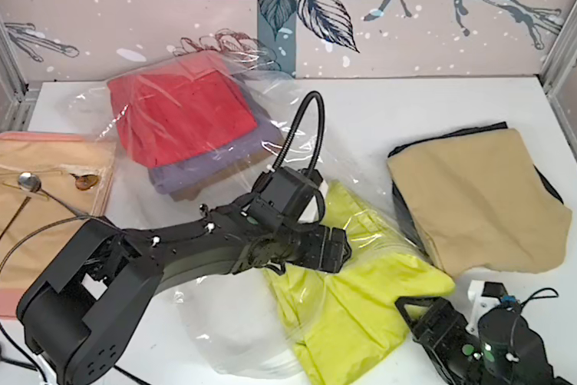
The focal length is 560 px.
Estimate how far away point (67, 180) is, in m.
1.067
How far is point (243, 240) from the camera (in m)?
0.657
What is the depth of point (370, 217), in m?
0.942
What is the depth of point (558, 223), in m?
0.928
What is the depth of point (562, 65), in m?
1.210
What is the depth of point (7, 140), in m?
1.135
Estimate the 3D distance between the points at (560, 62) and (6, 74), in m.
1.211
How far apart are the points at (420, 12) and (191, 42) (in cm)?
49.4
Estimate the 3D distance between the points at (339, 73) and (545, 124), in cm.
45.1
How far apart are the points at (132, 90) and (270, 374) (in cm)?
55.9
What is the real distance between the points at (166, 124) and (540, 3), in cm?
80.4
